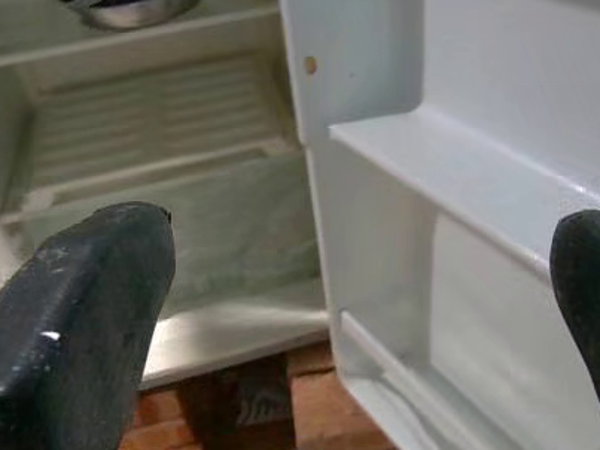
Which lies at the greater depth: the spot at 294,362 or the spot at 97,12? The spot at 294,362.
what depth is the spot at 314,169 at 0.491m.
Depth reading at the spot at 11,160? 0.737m.
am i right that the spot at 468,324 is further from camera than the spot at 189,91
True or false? False.
